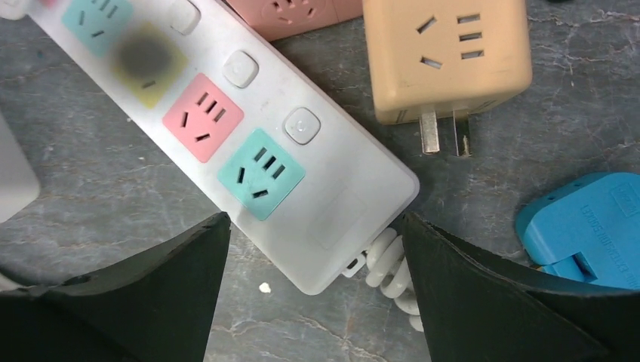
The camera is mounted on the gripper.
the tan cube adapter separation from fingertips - 8.4 cm
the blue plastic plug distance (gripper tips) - 12.3 cm
